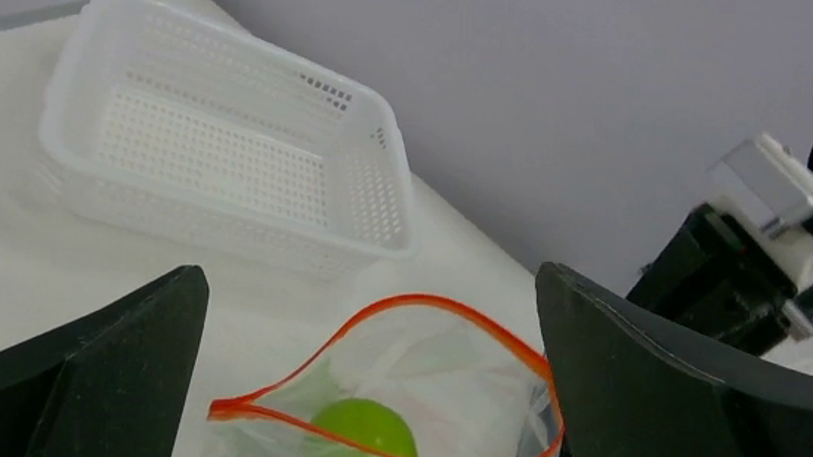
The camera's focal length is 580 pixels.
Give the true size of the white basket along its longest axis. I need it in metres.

0.35 m end to end.

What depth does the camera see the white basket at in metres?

That's 0.65 m.

